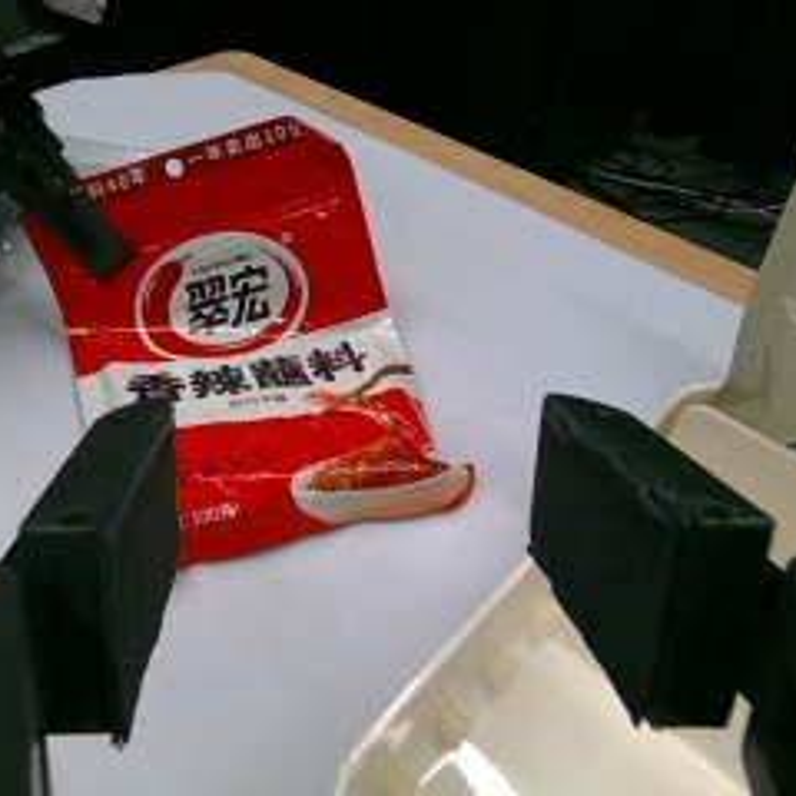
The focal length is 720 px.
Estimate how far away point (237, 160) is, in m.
0.342
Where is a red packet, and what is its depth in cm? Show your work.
Location: (240, 323)
Endpoints: (83, 417), (382, 297)
Span in the image = √((382 − 83)² + (417 − 297)²) = 322 px
True span ≈ 16.0 cm
Depth = focal length × true span / span in the image = 720 × 16.0 / 322 = 35.8 cm
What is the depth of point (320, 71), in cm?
158.2
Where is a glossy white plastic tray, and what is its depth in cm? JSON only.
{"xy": [509, 721], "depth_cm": 22.9}
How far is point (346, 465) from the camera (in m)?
0.283
